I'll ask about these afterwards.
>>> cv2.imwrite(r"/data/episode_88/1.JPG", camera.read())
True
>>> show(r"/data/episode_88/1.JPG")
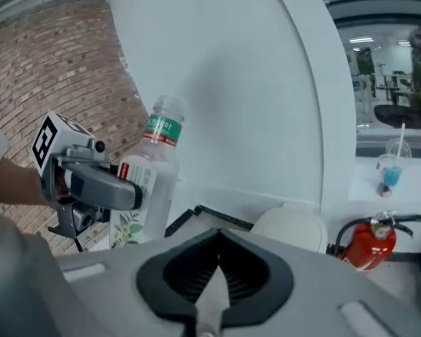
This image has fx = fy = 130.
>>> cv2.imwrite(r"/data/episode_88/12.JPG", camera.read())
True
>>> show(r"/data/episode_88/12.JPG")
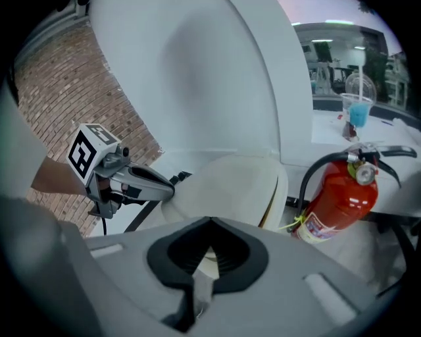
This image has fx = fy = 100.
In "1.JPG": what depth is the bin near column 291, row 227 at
0.308 metres.
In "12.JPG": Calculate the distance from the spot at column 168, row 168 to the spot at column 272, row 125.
1.001 metres.
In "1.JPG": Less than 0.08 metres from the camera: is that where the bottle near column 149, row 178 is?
No.
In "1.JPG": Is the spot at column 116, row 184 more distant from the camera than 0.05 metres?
Yes.
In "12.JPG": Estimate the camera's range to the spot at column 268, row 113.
0.244 metres.
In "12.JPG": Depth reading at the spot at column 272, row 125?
0.263 metres.
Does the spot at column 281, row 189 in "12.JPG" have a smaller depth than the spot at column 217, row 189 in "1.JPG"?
Yes.
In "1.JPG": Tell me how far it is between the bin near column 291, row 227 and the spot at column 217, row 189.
0.533 metres.
